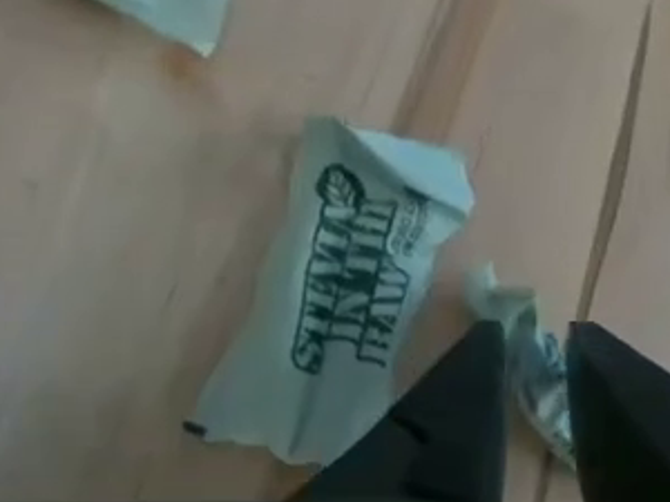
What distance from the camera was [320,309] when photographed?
0.362ft

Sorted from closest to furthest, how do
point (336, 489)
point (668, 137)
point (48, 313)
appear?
point (336, 489) → point (48, 313) → point (668, 137)

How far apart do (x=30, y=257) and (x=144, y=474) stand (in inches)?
1.31

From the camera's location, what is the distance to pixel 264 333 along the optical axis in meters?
0.110

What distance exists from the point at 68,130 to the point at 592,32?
9.8 centimetres

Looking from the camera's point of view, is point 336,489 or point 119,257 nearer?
point 336,489

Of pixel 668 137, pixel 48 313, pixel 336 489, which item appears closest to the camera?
pixel 336 489

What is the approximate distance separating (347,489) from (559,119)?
9.6 centimetres

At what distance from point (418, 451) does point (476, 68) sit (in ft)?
0.283

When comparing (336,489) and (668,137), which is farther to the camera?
(668,137)

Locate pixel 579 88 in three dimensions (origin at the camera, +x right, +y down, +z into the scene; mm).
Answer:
(48, -32, 138)

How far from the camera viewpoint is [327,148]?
0.388 feet

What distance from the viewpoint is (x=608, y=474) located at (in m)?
0.081

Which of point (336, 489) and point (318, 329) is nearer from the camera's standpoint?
point (336, 489)

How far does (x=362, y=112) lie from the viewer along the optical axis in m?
0.125

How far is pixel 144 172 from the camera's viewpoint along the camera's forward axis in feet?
0.376

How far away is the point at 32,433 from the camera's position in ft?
0.340

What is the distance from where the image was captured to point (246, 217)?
11.7 centimetres

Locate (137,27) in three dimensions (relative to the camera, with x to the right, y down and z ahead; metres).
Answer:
(-0.030, -0.034, 0.119)

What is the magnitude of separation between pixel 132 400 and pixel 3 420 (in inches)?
0.60

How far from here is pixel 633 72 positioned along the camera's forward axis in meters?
0.143

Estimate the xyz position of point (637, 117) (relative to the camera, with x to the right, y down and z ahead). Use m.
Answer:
(0.062, -0.028, 0.140)
